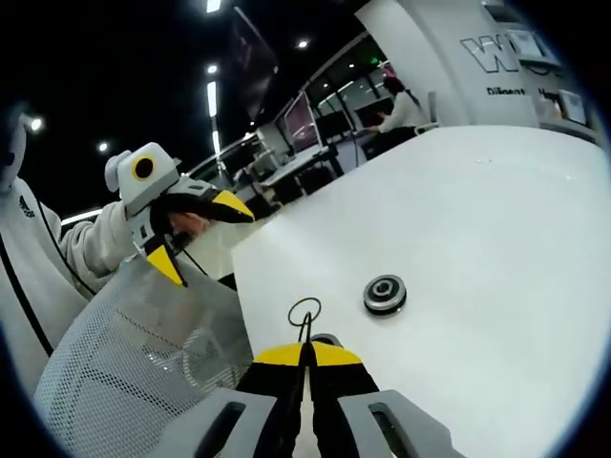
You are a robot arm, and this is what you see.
the point at column 337, row 352 distance from viewpoint: 90 mm
depth to the point at column 424, row 329: 141 mm
lens-to-point at column 431, row 182 distance: 348 mm
the point at column 316, row 183 distance from viewpoint: 2607 mm
the point at column 232, row 170 distance to camera: 3362 mm
